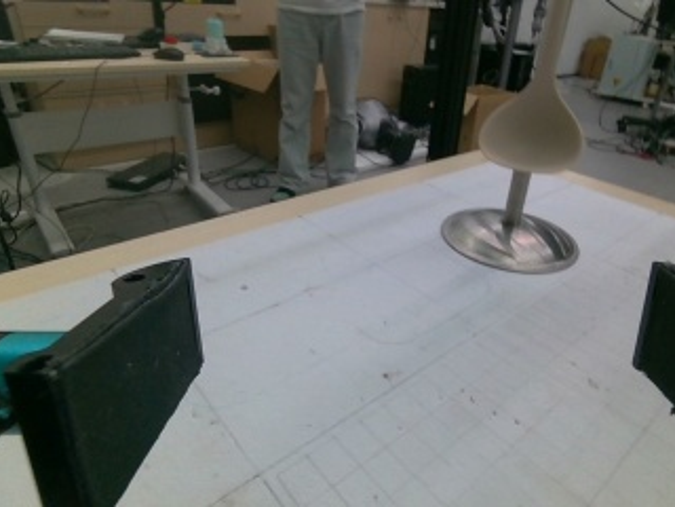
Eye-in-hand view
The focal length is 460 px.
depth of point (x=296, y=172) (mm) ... 1962
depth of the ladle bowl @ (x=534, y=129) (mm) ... 403
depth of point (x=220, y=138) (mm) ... 2819
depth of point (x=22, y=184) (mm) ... 1994
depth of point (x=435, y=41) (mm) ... 3334
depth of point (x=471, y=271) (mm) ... 436
